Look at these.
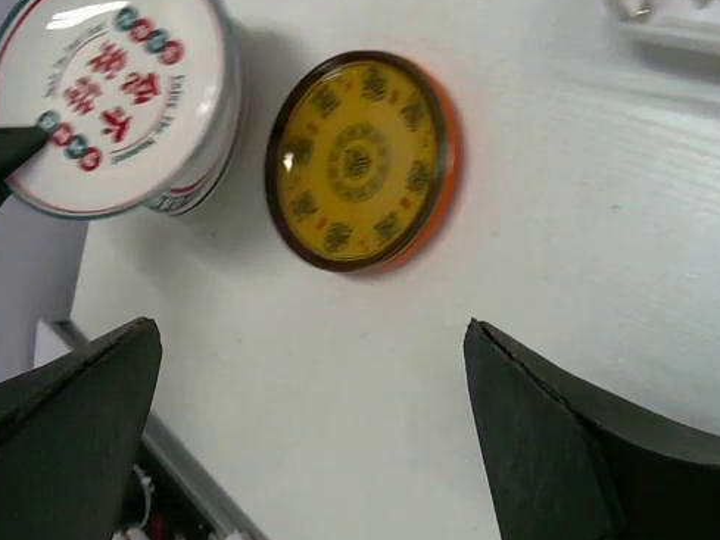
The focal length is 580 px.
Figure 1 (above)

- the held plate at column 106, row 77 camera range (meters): 0.400
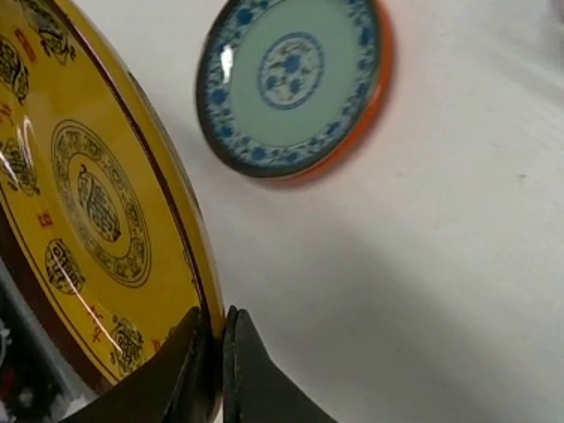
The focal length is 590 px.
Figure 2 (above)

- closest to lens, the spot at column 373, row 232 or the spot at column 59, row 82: spot at column 59, row 82
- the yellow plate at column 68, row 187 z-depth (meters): 0.191
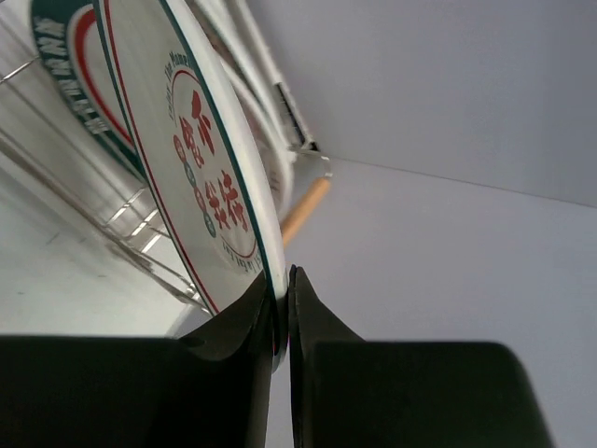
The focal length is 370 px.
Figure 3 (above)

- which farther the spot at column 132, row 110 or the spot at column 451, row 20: spot at column 451, row 20
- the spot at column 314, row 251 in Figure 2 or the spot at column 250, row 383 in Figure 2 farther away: spot at column 314, row 251 in Figure 2
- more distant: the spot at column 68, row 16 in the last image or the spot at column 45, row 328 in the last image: spot at column 45, row 328 in the last image
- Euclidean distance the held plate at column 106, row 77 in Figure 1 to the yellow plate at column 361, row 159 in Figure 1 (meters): 0.190
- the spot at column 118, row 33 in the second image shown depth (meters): 0.546
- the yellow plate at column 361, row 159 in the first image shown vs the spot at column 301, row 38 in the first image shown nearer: yellow plate at column 361, row 159 in the first image shown
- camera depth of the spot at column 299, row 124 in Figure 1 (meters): 0.432
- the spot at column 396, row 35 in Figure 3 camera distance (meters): 0.374
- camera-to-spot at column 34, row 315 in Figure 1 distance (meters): 0.749
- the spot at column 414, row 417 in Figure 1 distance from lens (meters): 0.386
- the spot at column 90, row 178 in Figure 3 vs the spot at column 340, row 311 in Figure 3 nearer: spot at column 90, row 178 in Figure 3
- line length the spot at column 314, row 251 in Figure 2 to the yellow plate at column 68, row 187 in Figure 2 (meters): 0.224
